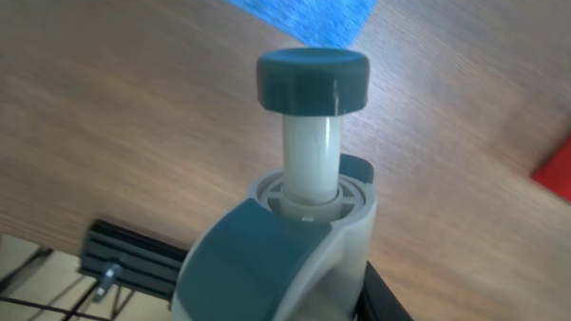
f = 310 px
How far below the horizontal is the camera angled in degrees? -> 67°
